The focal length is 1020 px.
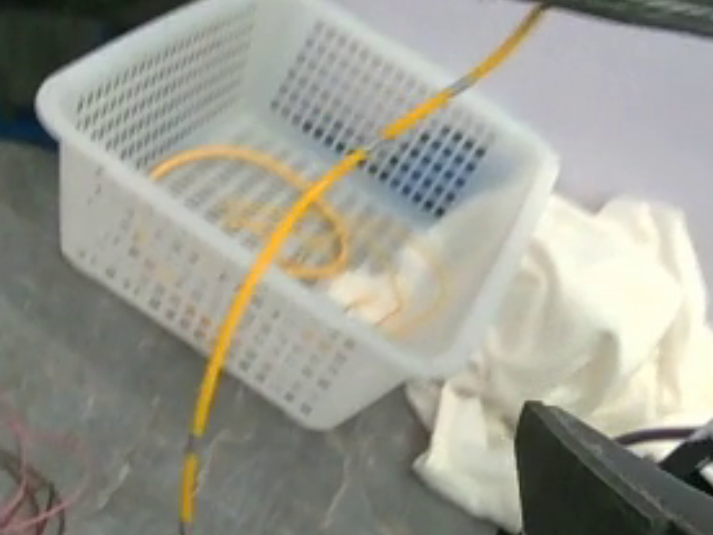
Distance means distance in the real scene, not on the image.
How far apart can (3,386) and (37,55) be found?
0.239 metres

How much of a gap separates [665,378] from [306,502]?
28.9 centimetres

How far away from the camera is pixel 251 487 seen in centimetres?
52.9

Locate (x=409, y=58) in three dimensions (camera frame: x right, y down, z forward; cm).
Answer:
(3.8, -15.7, 77.8)

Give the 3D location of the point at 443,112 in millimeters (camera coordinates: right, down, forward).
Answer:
(64, -117, 781)

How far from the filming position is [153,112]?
2.143 feet

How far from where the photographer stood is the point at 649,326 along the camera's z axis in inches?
25.67

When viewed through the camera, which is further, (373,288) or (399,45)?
(399,45)

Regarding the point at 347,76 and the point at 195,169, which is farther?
the point at 347,76

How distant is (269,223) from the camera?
0.706 meters

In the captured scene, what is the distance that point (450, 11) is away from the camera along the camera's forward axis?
0.771 metres

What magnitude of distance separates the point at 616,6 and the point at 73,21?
569 mm

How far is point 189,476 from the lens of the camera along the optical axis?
20.17 inches

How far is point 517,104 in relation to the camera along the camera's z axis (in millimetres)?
778

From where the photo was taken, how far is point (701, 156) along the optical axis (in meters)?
0.739

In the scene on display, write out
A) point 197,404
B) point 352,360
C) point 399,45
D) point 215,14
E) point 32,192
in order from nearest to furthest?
point 352,360
point 197,404
point 32,192
point 215,14
point 399,45

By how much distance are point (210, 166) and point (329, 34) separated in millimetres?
147

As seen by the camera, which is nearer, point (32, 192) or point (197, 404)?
point (197, 404)

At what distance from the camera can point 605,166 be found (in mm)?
769

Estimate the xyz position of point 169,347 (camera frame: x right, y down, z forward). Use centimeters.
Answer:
(-10.8, 4.6, 57.6)

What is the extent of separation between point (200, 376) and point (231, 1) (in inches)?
11.18

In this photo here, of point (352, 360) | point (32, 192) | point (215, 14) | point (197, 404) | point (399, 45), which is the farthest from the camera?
point (399, 45)

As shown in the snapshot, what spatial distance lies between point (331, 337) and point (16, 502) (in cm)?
17.1
